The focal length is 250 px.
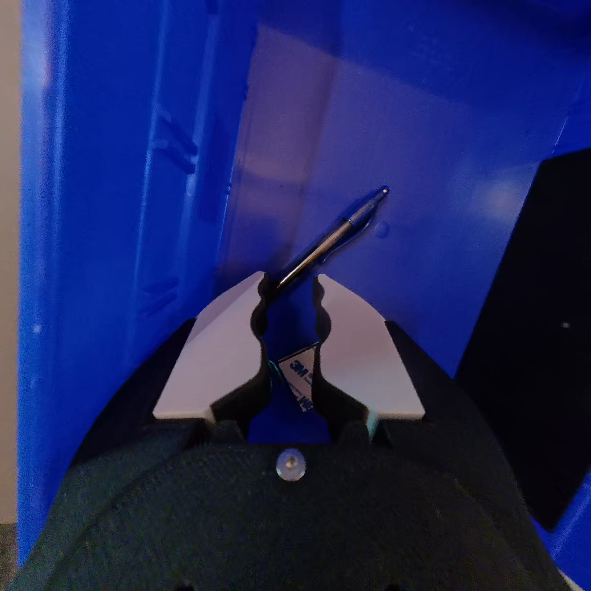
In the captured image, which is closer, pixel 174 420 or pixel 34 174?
pixel 34 174

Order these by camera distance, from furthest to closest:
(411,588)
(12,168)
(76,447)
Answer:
(12,168) > (76,447) > (411,588)

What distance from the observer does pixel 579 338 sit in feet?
0.404

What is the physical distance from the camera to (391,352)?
8.0 centimetres

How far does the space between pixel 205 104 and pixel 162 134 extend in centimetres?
2.9

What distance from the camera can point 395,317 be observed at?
0.165 metres

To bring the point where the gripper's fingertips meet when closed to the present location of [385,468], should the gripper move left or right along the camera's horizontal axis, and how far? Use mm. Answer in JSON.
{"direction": "right", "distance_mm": 19}

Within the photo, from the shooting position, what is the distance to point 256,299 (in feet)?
0.346

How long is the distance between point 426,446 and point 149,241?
8.8 centimetres

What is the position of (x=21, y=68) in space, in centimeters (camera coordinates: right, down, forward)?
(-12.2, -10.1, 11.0)

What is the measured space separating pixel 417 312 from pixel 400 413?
11.8 centimetres

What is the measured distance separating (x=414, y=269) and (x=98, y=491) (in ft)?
0.552

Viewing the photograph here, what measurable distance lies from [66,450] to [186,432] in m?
0.027

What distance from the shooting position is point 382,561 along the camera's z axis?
3.9 cm

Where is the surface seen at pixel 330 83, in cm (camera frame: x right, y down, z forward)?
(1.8, -10.9, 12.8)

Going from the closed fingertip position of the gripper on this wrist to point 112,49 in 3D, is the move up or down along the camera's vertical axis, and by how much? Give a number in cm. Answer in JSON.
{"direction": "up", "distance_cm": 3.6}

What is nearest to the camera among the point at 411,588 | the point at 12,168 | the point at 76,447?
the point at 411,588

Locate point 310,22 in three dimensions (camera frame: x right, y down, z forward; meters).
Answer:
(0.007, -0.133, 0.121)

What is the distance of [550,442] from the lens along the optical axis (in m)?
0.128

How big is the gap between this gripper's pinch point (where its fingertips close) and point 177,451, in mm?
102

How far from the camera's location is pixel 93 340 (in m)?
0.058

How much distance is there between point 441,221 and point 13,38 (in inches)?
8.95

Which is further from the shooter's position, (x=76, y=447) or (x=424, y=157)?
(x=424, y=157)

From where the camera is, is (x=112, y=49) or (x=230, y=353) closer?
(x=112, y=49)

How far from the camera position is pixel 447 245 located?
15.7 centimetres

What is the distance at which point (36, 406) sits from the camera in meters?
0.047

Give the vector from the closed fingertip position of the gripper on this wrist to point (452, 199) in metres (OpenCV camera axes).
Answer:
(0.097, -0.049, 0.006)
